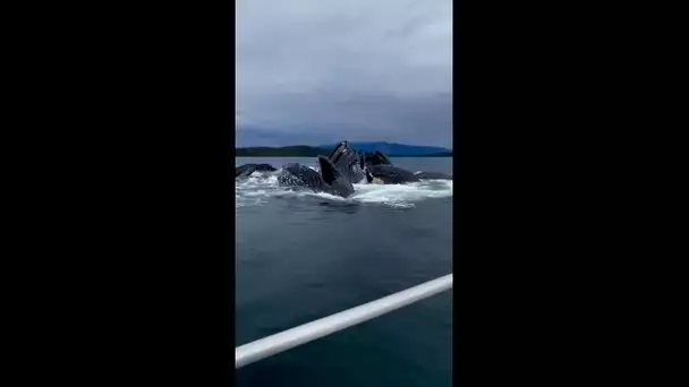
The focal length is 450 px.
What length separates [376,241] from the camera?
8.14 m

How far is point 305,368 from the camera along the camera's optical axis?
3020 mm

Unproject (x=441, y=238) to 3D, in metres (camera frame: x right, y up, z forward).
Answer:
(1.75, -0.81, 8.15)

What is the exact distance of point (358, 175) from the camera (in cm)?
1297

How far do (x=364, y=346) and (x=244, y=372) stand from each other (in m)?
1.03

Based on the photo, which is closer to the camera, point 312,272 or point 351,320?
point 351,320

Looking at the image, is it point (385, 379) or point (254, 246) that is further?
point (254, 246)

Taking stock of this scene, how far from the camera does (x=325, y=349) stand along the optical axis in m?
3.20

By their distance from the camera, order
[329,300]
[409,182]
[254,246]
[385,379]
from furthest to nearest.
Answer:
1. [409,182]
2. [254,246]
3. [329,300]
4. [385,379]

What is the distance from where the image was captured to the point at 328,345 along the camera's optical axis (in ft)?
10.6

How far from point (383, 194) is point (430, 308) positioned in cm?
943

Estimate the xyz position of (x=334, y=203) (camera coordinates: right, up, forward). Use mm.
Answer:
(-241, -241, 11289)

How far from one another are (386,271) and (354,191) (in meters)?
6.16

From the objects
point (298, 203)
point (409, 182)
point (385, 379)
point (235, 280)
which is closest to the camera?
point (235, 280)

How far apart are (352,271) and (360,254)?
985 mm

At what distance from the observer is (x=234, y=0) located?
28.9 inches

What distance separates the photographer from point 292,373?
9.66ft

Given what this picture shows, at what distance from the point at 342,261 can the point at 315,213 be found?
4052mm

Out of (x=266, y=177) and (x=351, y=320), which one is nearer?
(x=351, y=320)

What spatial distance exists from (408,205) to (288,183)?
140 inches

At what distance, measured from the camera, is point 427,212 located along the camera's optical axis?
11117 millimetres

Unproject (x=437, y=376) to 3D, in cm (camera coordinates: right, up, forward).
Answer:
(63, -124, 305)

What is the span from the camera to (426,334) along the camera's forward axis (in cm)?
352
